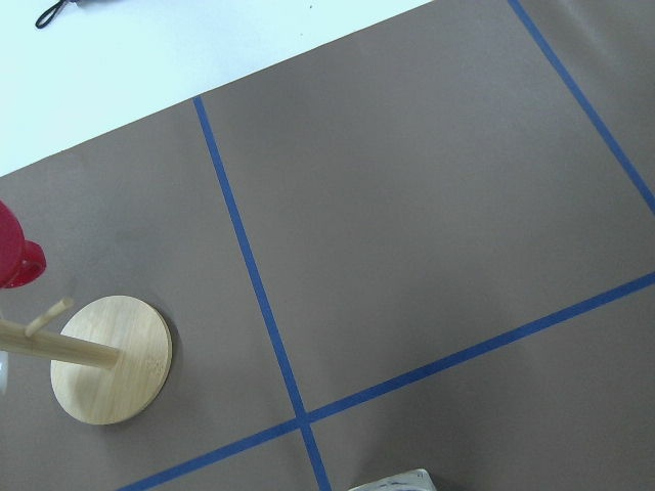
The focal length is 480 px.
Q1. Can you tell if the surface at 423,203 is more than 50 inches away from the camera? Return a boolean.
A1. false

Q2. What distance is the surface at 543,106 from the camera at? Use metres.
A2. roughly 0.523 metres

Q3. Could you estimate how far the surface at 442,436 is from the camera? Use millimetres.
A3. roughly 431 millimetres

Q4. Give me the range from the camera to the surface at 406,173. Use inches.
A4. roughly 20.4 inches

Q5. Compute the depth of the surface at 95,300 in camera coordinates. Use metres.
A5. roughly 0.505 metres

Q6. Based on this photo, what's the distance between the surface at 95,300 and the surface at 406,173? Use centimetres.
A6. roughly 35.9 centimetres

